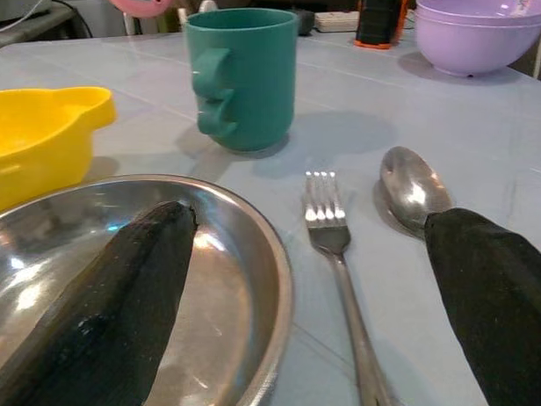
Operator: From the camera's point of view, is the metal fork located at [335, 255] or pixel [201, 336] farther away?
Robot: metal fork located at [335, 255]
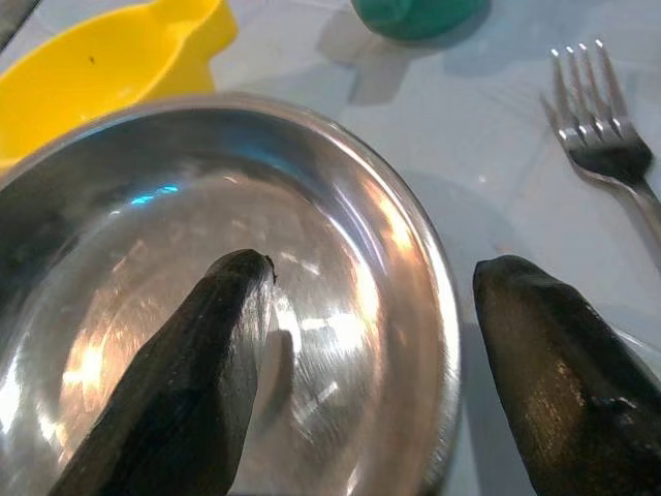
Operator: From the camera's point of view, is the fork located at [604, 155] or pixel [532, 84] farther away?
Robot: pixel [532, 84]
